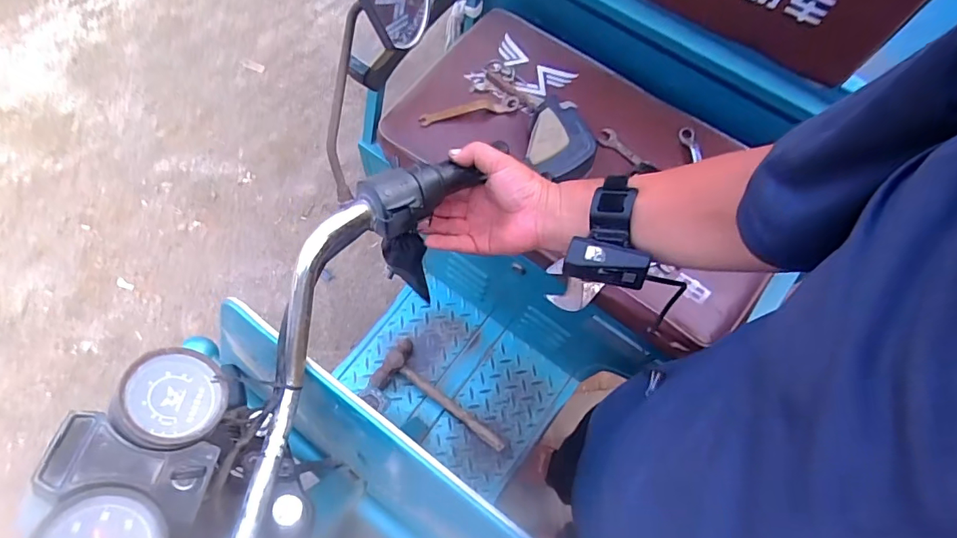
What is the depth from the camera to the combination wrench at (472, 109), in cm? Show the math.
Opposite edges: (418, 118), (517, 102)
Real size parallel to the image plane ≈ 15.6 cm
Apparent size = √((517 − 418)² + (118 − 102)²) = 100 px
Focal length ≈ 490 px
Depth = focal length × real size ÷ apparent size = 490 × 15.6 ÷ 100 = 76.4 cm
